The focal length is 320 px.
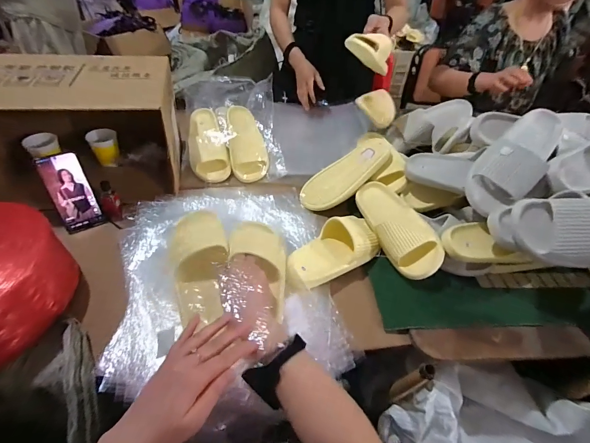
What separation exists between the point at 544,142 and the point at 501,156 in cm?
13.0

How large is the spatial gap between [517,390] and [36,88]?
1.179 m

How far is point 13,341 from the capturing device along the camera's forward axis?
477 millimetres

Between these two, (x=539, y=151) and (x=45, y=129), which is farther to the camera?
(x=45, y=129)

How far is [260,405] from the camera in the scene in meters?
0.480

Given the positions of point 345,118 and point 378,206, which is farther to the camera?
point 345,118

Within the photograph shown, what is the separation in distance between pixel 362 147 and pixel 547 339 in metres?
0.566

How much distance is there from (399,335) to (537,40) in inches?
53.20

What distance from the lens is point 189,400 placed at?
331 millimetres

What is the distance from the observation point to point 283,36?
1130mm

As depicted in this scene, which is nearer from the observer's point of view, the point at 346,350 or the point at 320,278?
the point at 346,350

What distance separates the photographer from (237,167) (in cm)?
87.1

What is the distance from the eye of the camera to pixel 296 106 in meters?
1.170

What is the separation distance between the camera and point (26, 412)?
0.588 metres

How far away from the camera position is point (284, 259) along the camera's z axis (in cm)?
59.1

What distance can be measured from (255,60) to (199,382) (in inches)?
46.28

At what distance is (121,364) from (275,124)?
0.914 meters

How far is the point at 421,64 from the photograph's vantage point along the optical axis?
1.696 m

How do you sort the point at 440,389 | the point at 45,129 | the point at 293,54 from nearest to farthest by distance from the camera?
the point at 440,389
the point at 45,129
the point at 293,54

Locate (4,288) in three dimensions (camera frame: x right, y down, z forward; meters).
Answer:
(-0.403, 0.093, 0.441)

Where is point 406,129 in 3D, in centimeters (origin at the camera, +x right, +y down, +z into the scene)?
(35.5, -29.3, 101.3)

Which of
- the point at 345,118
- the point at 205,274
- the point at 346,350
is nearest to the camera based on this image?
the point at 205,274

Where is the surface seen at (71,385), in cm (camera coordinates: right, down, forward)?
(-33.5, 24.6, 47.8)
